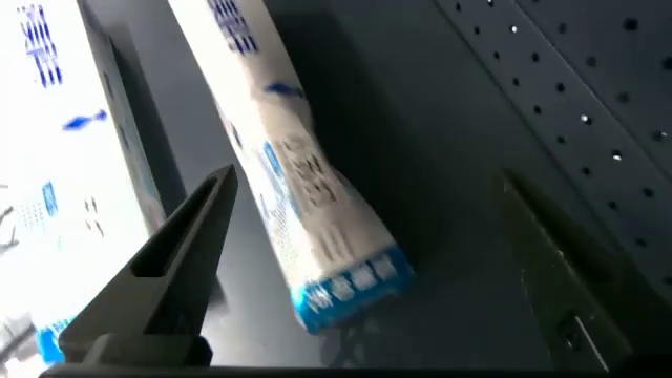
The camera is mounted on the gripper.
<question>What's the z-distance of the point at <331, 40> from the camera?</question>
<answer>Depth: 265mm.</answer>
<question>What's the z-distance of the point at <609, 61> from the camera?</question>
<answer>Depth: 179mm.</answer>
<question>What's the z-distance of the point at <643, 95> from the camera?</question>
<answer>Depth: 171mm.</answer>
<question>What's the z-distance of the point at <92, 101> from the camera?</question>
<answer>Depth: 201mm.</answer>
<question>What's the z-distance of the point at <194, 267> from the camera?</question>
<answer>Depth: 91mm.</answer>
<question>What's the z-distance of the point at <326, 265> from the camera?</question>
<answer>Depth: 159mm.</answer>
